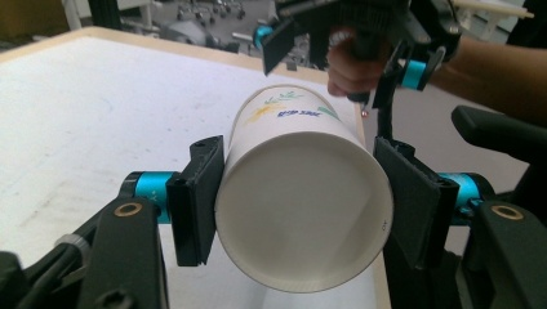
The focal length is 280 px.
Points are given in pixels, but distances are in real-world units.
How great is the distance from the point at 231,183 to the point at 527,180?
46.7cm

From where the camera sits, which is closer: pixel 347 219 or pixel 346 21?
pixel 347 219

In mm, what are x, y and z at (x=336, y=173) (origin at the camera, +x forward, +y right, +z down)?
(76, 17, 5)

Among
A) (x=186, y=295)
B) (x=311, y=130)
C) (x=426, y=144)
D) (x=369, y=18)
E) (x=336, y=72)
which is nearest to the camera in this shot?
(x=311, y=130)

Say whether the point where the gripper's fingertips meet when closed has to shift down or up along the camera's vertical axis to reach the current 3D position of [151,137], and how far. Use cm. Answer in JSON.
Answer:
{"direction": "up", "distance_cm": 2.6}

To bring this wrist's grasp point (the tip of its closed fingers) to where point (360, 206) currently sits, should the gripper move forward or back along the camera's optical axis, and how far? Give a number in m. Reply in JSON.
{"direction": "back", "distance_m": 0.035}

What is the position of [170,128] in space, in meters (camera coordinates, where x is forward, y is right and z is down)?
(0.323, -0.119, -0.030)

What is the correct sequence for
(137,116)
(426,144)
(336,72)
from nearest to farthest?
1. (336,72)
2. (137,116)
3. (426,144)

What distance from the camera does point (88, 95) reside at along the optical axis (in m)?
0.353

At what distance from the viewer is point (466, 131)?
34.9cm

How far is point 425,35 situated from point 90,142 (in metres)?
0.309

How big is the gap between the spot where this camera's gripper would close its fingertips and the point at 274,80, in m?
0.389

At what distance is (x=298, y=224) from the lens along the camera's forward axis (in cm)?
8.0

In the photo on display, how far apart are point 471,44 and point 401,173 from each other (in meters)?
0.274

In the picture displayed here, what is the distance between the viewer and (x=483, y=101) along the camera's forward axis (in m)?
0.299

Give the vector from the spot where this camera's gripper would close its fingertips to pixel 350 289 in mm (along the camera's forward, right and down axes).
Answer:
(88, 46, 90)

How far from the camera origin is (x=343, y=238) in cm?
8.3

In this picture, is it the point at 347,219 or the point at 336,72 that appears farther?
the point at 336,72

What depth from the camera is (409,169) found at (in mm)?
75

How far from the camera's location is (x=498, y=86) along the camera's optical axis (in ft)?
0.929

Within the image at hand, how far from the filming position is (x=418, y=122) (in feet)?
5.622

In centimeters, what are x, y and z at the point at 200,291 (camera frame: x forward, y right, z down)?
(18.5, -4.8, 9.1)

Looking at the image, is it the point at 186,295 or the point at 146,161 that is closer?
the point at 186,295

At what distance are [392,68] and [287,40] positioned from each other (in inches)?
3.15

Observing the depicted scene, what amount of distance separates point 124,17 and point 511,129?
290.5 cm

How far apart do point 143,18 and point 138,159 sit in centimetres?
270.9

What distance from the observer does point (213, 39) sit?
76.88 inches
